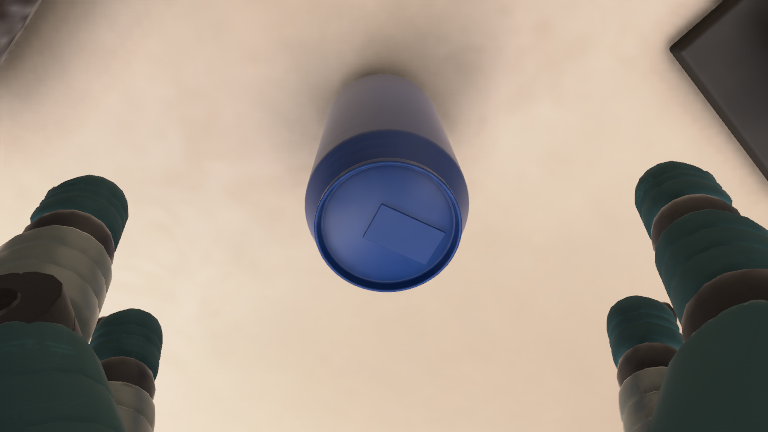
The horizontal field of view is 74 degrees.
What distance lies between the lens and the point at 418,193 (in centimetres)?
16.4

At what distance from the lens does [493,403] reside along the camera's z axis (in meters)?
0.366

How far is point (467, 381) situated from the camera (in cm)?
35.6

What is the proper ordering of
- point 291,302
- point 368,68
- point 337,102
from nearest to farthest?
point 337,102 < point 368,68 < point 291,302

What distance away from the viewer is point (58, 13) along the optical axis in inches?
9.70

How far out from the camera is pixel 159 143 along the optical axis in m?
0.276

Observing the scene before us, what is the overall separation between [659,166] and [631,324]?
0.038 metres

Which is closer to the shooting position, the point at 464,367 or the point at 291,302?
the point at 291,302

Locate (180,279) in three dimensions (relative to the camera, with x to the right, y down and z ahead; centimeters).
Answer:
(-12.5, 3.9, 31.5)

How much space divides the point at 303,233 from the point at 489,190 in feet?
0.362

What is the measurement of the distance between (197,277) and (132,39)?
139 mm

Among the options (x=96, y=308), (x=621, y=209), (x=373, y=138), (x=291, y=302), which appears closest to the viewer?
(x=96, y=308)

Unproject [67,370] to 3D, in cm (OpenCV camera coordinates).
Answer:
(-3.7, 1.8, 6.1)

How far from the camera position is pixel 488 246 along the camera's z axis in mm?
308

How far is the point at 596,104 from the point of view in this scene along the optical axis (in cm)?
27.1

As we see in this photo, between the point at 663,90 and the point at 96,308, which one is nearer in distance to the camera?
the point at 96,308

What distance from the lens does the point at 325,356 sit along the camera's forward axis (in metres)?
0.344

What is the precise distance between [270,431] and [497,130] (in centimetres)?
26.7

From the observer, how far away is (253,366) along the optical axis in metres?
0.347

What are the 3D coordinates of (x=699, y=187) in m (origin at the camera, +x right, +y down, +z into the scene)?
(0.063, -0.006, 0.102)

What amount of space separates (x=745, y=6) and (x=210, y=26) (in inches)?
9.94

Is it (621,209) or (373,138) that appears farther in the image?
(621,209)

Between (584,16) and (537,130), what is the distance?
0.059m
